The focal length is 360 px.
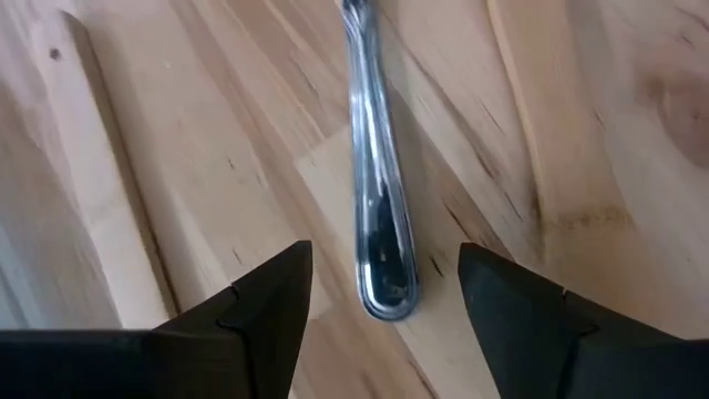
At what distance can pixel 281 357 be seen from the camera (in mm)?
77

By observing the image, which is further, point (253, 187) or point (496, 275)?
point (253, 187)

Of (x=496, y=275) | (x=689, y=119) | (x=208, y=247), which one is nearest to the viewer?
(x=496, y=275)

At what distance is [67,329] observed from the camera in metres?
0.14

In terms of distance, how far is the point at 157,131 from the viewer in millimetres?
140

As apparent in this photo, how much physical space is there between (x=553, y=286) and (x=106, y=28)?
0.18 m

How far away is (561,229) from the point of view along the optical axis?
10.6cm

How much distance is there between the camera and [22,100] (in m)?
0.15

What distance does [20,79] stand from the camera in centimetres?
15.4

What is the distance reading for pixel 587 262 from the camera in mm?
104

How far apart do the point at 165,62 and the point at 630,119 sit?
16.4 centimetres

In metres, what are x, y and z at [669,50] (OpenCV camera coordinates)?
(0.092, -0.045, 0.105)

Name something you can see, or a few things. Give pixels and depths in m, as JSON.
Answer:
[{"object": "knife handle", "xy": [377, 210], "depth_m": 0.117}]

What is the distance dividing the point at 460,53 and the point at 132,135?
0.420ft

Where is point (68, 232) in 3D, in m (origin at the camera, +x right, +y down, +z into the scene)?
(-0.119, 0.012, 0.147)

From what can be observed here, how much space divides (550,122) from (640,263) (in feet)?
0.16

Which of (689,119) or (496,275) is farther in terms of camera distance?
(689,119)

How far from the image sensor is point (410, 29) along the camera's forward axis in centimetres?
12.1
